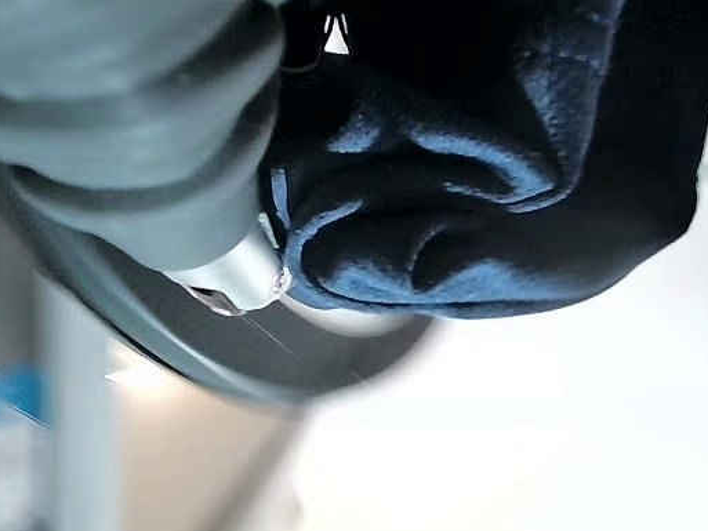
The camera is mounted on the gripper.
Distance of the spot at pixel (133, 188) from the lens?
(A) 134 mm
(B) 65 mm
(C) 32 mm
B
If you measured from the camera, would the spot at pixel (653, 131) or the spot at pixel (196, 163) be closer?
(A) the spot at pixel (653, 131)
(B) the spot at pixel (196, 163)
B
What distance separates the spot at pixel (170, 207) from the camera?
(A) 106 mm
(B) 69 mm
B
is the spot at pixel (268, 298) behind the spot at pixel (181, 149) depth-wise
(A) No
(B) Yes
B
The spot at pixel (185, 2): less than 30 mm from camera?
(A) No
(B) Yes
A
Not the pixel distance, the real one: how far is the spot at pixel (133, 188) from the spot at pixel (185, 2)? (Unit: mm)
29 mm
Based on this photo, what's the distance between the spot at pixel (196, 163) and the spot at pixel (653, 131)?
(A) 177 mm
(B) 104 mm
B
